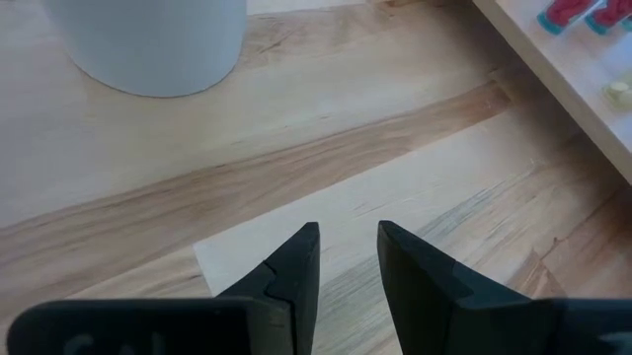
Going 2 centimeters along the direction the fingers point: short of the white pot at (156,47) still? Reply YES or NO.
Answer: YES.
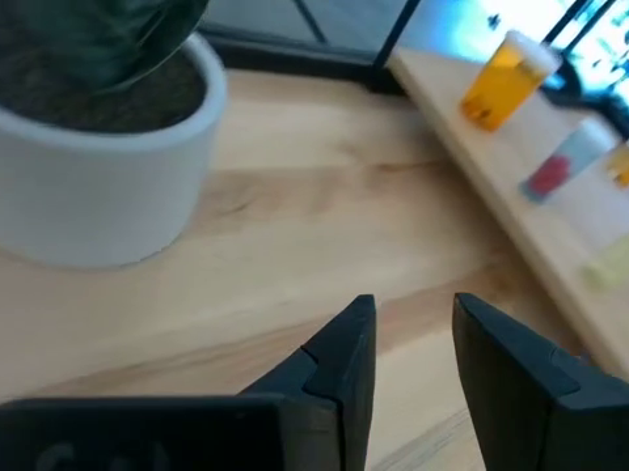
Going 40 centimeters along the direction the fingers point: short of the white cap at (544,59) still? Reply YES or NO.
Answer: NO.
